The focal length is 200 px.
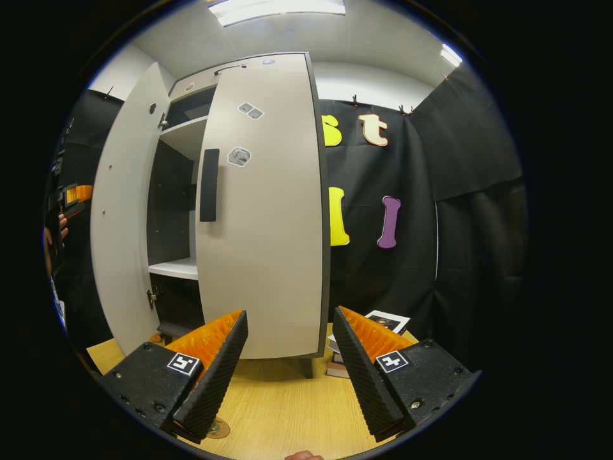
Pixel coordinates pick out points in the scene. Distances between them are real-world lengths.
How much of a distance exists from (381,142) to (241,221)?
0.886 meters

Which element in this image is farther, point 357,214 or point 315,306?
point 357,214

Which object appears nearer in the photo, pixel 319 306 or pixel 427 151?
pixel 319 306

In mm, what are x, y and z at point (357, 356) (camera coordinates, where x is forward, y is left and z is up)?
(82, -31, -78)

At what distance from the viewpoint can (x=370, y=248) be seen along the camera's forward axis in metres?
0.861

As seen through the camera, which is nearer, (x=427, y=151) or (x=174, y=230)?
(x=174, y=230)

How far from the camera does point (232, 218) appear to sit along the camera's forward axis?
29.4 centimetres

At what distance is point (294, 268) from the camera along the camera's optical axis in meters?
0.318

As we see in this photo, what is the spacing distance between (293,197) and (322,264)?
0.140 meters

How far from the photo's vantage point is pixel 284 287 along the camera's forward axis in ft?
1.018

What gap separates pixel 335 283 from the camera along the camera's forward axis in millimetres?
851

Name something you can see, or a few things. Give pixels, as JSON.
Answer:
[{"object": "wooden table", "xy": [284, 409]}]

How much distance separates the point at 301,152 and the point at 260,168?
8.4cm

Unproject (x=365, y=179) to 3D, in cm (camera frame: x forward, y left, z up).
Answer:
(83.4, -27.6, 26.4)

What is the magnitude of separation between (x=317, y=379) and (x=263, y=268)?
0.361m

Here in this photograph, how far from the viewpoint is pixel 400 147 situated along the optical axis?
853 mm

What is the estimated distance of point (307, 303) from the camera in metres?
0.320

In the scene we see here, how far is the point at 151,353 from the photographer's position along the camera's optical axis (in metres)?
0.049
